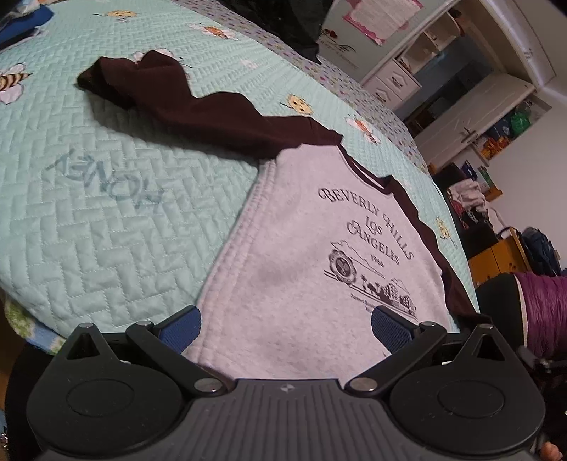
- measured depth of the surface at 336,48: 186.1 cm
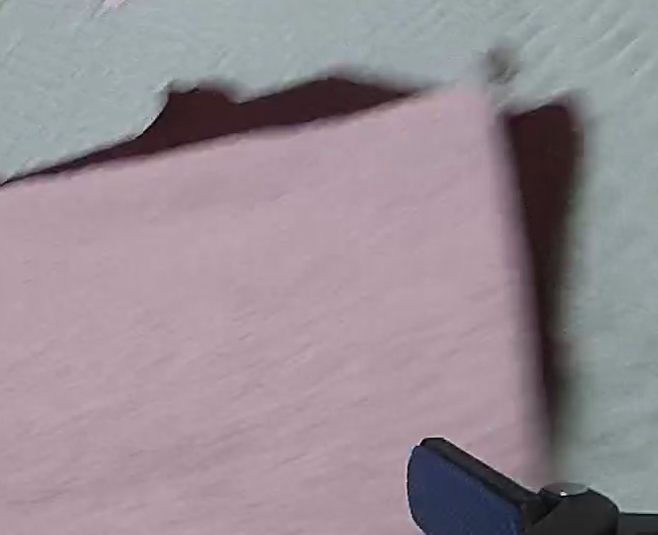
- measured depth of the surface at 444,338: 20.5 cm
